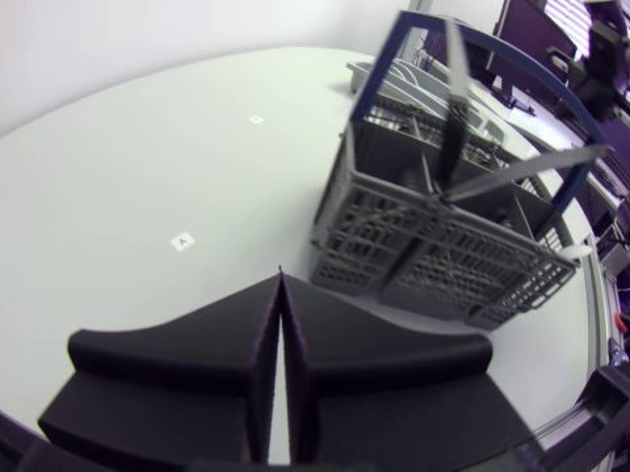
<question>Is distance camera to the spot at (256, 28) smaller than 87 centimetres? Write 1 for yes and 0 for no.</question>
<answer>1</answer>
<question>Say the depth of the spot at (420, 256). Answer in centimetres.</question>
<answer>20.3 centimetres</answer>
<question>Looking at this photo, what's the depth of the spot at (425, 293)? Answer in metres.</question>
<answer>0.233 metres</answer>
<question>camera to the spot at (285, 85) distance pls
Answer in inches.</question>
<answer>19.8 inches</answer>
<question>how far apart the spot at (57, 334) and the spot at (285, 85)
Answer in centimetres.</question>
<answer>52.1 centimetres</answer>
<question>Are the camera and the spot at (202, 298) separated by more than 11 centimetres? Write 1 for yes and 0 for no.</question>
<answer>1</answer>
